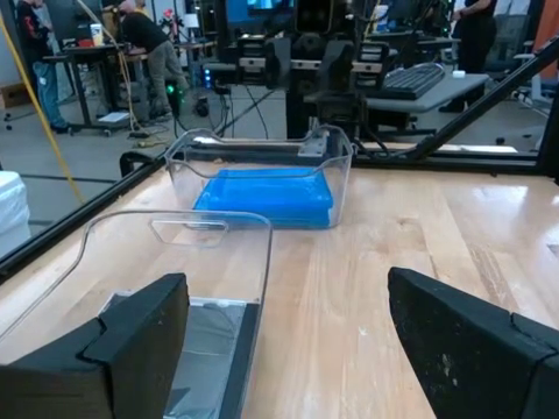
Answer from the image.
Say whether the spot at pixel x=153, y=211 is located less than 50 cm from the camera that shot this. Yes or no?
no
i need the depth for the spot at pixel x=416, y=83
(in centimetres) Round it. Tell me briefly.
The spot at pixel x=416, y=83 sits about 110 cm away.
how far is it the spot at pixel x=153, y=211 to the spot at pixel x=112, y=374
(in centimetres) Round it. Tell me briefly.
Best guess: 60 cm.
